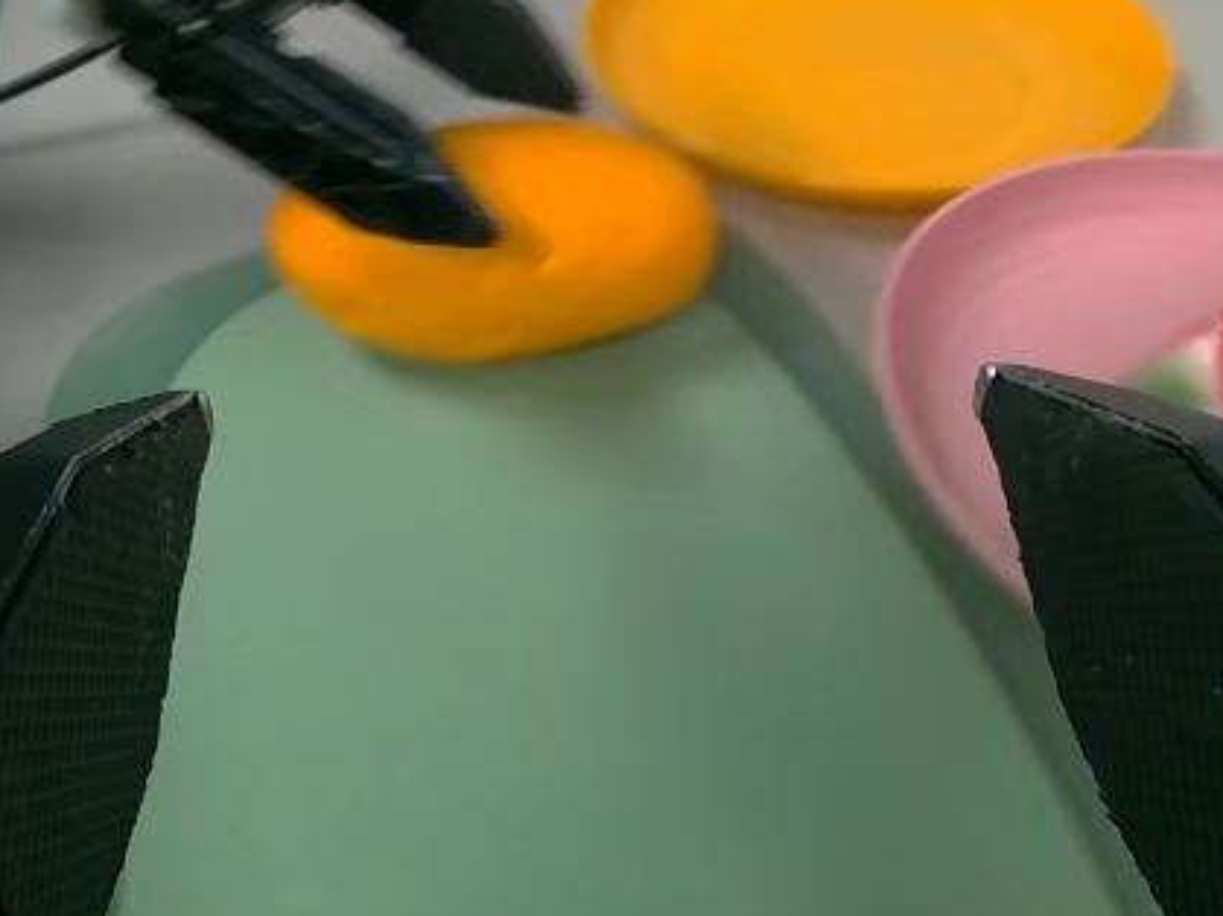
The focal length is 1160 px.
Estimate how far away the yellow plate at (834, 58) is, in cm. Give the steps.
True size ≈ 19.1 cm
Edges: (591, 58), (1171, 58)
Size in the image = 1171 − 591 = 580 px
Distance from the camera = focal length × true size ÷ size in the image = 1160 × 19.1 ÷ 580 = 38.2 cm
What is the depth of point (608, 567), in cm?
25.6
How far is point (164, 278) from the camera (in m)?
0.34
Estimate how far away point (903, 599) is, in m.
0.25
